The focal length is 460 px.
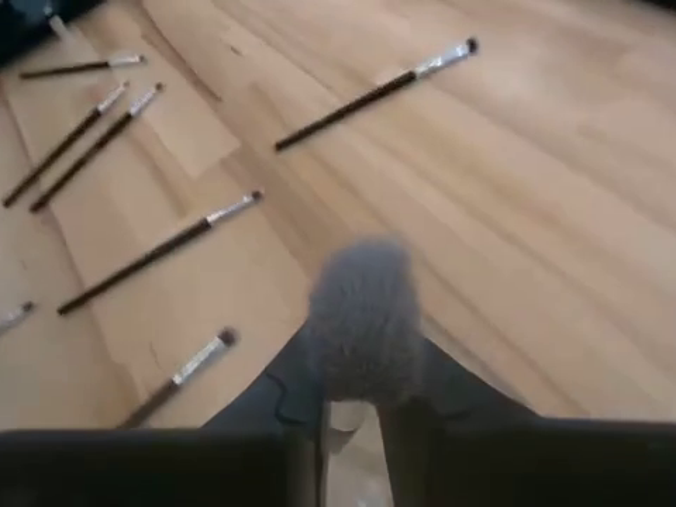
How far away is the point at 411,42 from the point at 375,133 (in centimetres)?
8.7

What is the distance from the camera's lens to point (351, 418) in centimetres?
20.2

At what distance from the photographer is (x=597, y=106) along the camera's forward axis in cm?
26.7

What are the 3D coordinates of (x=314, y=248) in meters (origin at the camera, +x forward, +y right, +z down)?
(0.253, -0.013, -0.003)

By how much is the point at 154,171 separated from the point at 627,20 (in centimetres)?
32.0

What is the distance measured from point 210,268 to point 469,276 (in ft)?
0.46

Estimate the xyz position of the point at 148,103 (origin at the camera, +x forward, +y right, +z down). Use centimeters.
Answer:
(35.3, -15.0, -11.9)

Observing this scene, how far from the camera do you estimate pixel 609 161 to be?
0.25m

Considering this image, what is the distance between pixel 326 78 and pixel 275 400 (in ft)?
0.98

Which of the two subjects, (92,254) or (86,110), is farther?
(86,110)

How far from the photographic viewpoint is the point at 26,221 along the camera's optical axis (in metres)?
0.31

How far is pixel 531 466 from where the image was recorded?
45mm

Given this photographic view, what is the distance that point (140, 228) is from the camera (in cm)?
28.6

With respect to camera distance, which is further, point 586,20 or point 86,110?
point 86,110

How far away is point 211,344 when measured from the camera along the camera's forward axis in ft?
0.77

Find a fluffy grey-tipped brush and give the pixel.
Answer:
(362, 323)

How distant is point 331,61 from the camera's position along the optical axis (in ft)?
1.10

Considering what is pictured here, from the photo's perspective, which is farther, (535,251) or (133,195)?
(133,195)
